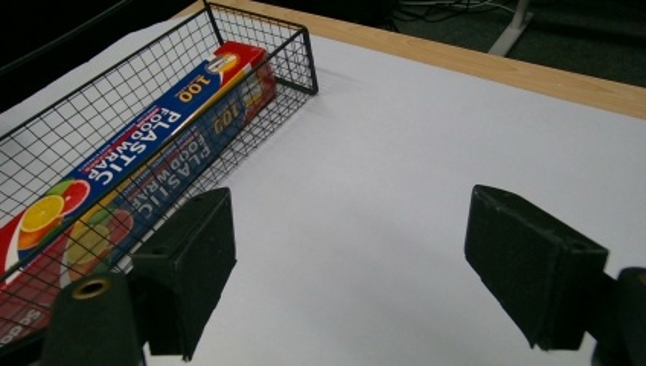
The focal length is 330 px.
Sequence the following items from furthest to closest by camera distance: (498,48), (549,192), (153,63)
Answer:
(498,48)
(153,63)
(549,192)

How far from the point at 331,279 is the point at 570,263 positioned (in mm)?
195

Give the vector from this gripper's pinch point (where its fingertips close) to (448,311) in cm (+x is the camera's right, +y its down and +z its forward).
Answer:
(7.6, 8.0, 10.9)

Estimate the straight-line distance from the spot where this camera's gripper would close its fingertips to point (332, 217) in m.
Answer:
0.163

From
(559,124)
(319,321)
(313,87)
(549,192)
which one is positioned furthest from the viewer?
(313,87)

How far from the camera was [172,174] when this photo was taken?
0.284m

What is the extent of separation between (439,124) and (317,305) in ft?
0.669

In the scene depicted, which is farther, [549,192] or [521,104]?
[521,104]

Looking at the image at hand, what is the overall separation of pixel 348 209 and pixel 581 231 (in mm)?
170

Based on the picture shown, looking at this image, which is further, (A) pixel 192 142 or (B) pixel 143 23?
(B) pixel 143 23

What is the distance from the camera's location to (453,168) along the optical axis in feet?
0.944

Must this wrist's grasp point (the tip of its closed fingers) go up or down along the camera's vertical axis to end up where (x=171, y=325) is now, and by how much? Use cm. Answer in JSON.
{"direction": "down", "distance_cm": 2.1}

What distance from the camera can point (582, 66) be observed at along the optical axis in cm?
127.1

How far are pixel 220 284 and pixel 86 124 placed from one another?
415 millimetres

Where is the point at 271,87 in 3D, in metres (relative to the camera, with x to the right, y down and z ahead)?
(-0.055, -0.104, 0.361)

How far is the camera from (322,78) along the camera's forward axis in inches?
15.15

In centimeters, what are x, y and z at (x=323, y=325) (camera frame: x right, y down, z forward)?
(0.1, 9.8, 22.6)

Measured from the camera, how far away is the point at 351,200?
0.922ft

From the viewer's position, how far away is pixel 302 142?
32.8 centimetres

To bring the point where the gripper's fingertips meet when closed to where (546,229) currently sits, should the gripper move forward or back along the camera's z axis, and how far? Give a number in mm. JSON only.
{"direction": "back", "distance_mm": 44}

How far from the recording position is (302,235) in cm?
26.8

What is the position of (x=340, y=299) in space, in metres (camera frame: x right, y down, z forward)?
(0.013, 0.083, 0.235)

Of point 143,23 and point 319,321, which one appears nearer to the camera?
point 319,321

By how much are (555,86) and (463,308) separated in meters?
0.275

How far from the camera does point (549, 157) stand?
0.922ft

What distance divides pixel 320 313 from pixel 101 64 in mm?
480

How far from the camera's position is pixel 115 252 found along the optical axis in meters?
0.261
